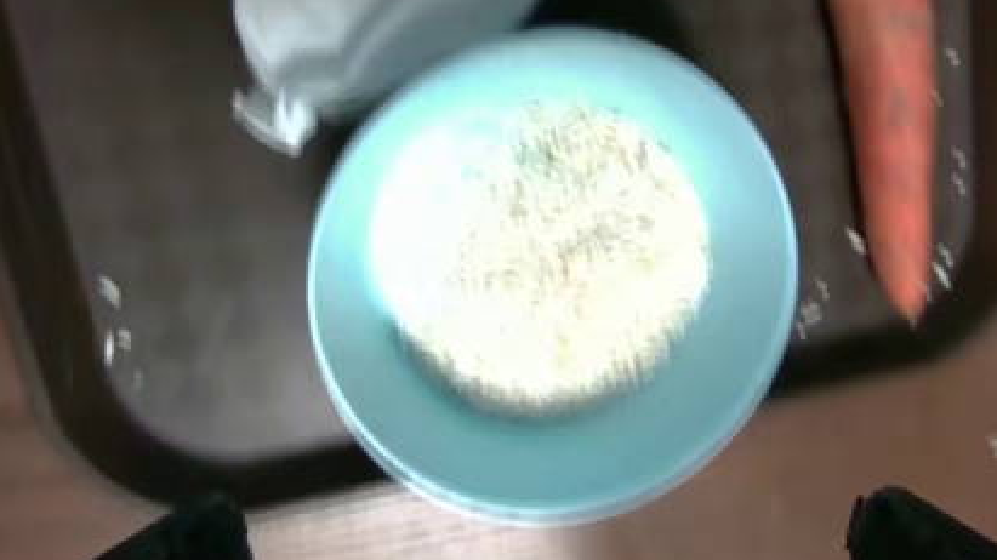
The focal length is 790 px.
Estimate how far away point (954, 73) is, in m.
0.250
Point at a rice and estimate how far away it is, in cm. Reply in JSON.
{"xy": [568, 280], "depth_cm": 22.1}
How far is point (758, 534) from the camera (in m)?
0.275
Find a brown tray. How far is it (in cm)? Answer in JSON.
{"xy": [146, 207], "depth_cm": 21.0}
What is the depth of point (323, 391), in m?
0.229
